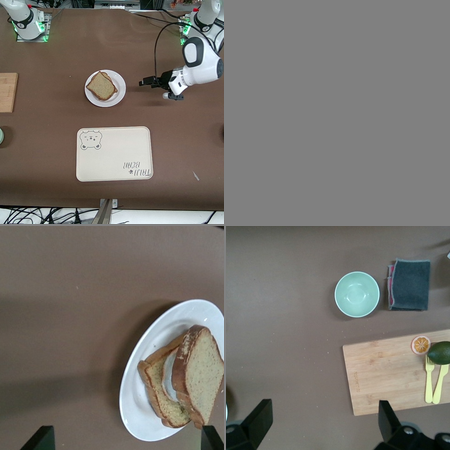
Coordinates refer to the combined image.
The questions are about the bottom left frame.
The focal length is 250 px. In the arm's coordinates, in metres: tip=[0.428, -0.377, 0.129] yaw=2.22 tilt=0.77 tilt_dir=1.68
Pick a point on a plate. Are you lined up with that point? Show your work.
Plate: pixel (146, 401)
Spot straight below the gripper: (52, 355)
Error right in the picture ≈ 0.116 m
Error up in the picture ≈ -0.118 m
Picture right, in the arm's axes = (cos(yaw), sin(yaw)) = (cos(2.22), sin(2.22)) = (-0.605, 0.797)
Picture up, in the arm's axes = (-sin(yaw), cos(yaw)) = (-0.797, -0.605)
Move = error right × picture right + error up × picture up = 0.116 × (-0.605, 0.797) + (-0.118) × (-0.797, -0.605) = (0.024, 0.164) m
New position = tip + move = (0.428, -0.377) + (0.024, 0.164) = (0.452, -0.213) m
Distance to move = √(0.024² + 0.164²) = 0.166 m
Lined up (within 0.02 m)? 0.166 ≥ 0.02, so no
